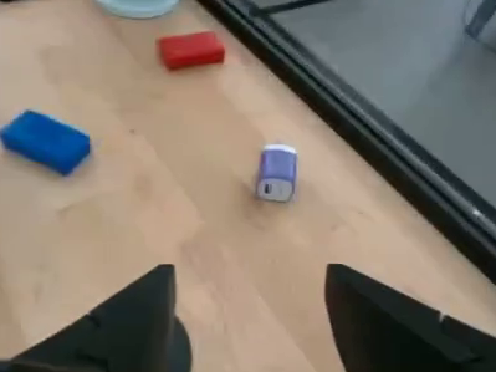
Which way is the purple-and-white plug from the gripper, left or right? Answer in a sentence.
Measured against the claw, the purple-and-white plug lies right.
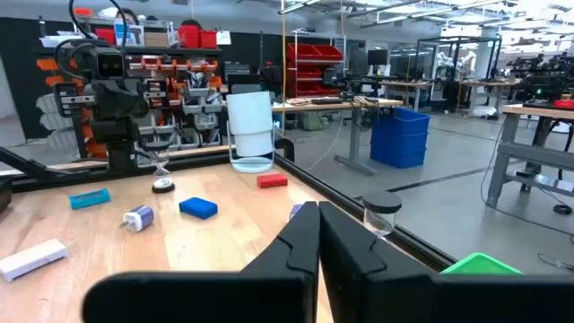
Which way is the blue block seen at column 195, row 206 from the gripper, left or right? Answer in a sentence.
Measured against the claw, the blue block seen at column 195, row 206 lies left.
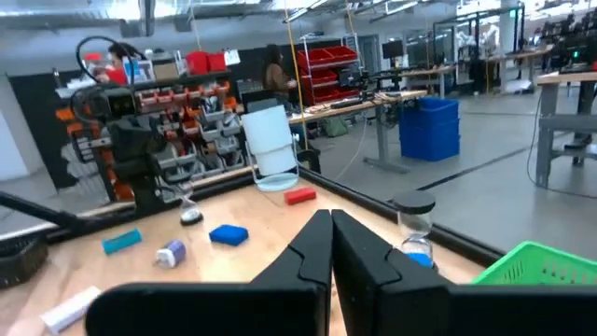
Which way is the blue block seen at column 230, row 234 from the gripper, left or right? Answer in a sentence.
Measured against the claw, the blue block seen at column 230, row 234 lies left.
